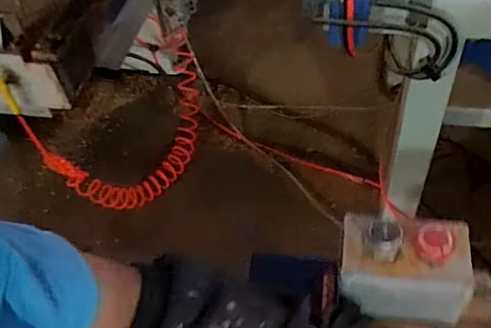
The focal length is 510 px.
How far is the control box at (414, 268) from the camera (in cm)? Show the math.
Endpoints: (340, 270), (473, 270)
Actual size ≈ 13.5 cm
Apparent size = 473 - 340 = 133 px
Depth = focal length × actual size / apparent size = 510 × 13.5 / 133 = 51.8 cm
